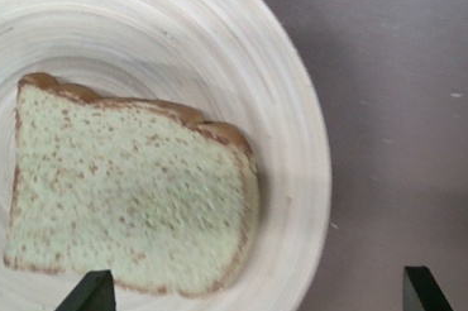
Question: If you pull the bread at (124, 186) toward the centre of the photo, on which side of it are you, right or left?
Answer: right

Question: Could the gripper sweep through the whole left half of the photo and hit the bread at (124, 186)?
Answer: yes

